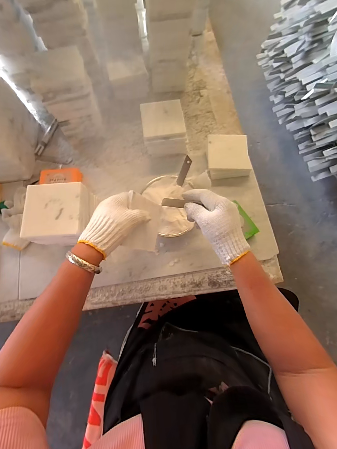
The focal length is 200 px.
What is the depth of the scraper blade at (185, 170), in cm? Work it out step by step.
Edges: (189, 156), (178, 185)
Real span across the view ≈ 7.3 cm
Span in the image = √((189 - 178)² + (185 - 156)²) = 31 px
Distance = focal length · real span / span in the image = 200 · 7.3 / 31 = 47.1 cm
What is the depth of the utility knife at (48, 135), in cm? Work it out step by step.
Edges: (56, 120), (36, 155)
Real span across the view ≈ 12.0 cm
Span in the image = √((56 - 36)² + (155 - 120)²) = 40 px
Distance = focal length · real span / span in the image = 200 · 12.0 / 40 = 60.0 cm
